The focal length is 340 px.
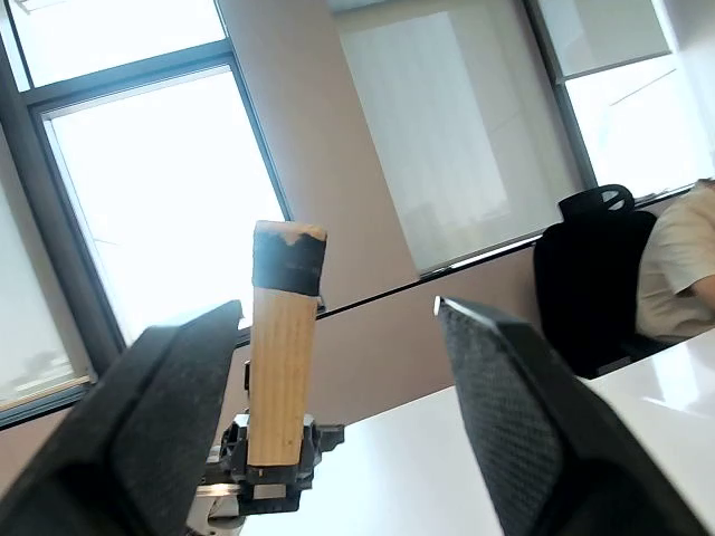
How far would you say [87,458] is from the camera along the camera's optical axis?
49 mm

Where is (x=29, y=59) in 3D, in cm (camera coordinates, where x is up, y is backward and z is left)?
(86.2, -123.8, 121.3)

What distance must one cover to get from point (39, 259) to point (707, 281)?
2096 mm

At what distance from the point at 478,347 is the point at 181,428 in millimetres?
66

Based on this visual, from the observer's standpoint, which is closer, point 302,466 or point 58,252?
point 302,466

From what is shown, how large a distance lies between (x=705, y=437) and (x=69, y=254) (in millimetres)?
1754

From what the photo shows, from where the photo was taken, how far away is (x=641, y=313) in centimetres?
109.1

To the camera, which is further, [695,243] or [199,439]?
[695,243]

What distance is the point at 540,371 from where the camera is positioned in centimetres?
6.2

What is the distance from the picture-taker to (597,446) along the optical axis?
50 millimetres

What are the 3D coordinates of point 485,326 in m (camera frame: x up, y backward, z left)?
(-0.009, -0.073, -0.029)

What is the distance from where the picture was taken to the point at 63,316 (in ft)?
4.129

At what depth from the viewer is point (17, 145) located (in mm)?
1197

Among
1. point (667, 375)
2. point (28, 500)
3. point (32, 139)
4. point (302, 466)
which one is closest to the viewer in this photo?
point (28, 500)

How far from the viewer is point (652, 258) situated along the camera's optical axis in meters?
1.000

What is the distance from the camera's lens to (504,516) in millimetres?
71

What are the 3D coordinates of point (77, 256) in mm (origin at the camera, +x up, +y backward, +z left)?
(115, -1256, 1010)

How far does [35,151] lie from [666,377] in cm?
194.3

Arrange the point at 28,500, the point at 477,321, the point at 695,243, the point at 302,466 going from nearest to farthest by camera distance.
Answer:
1. the point at 28,500
2. the point at 477,321
3. the point at 302,466
4. the point at 695,243

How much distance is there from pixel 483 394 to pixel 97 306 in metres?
1.548

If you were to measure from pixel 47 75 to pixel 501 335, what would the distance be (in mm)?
1853

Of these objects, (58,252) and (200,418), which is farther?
(58,252)

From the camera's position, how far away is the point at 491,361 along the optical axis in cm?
7.1
